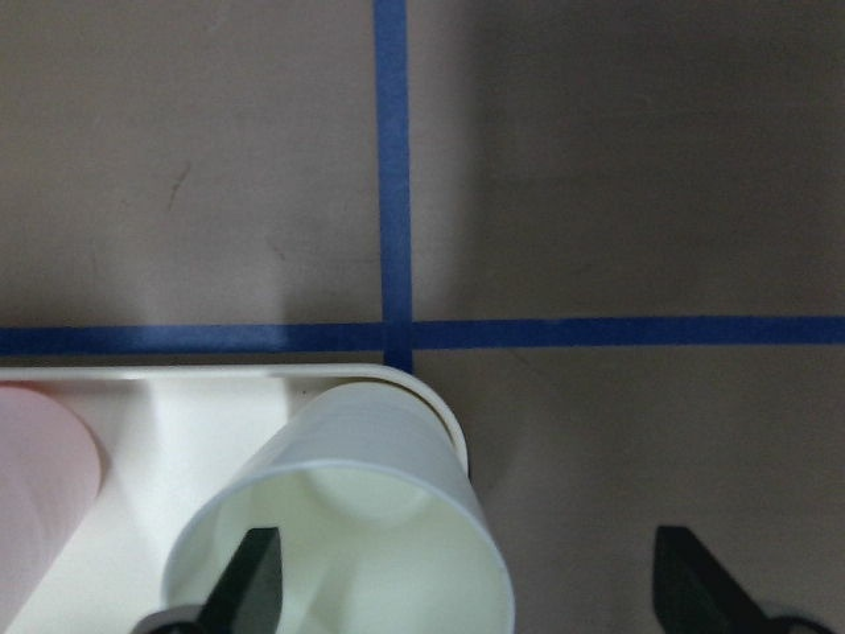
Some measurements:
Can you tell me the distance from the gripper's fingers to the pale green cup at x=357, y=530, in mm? My estimate: 72 mm.
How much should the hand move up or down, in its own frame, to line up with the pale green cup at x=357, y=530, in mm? Shift 24 mm down.
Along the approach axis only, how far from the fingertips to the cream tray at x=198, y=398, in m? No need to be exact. The cream tray at x=198, y=398 is 0.05 m ahead.
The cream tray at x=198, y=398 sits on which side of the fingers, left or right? Left.
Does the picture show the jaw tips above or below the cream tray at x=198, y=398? The jaw tips appear below the cream tray at x=198, y=398 in the picture.
